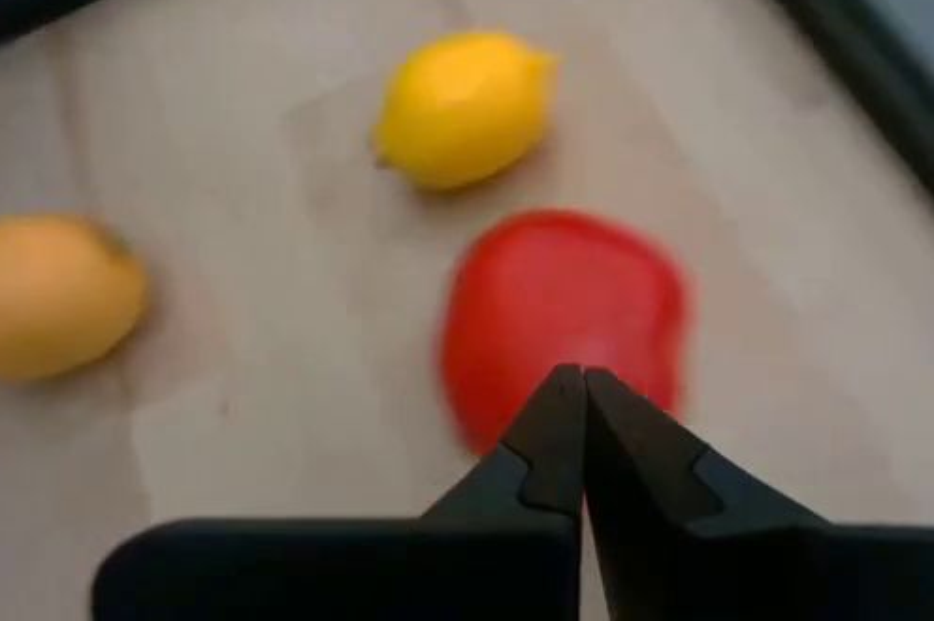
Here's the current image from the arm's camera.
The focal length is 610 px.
How far should the jaws open to grab the small yellow lemon at 466,106? Tell me briefly.
5.9 cm

Please report the distance between the lens and the small yellow lemon at 466,106. Answer in a sentence.
I'd estimate 20.2 cm.

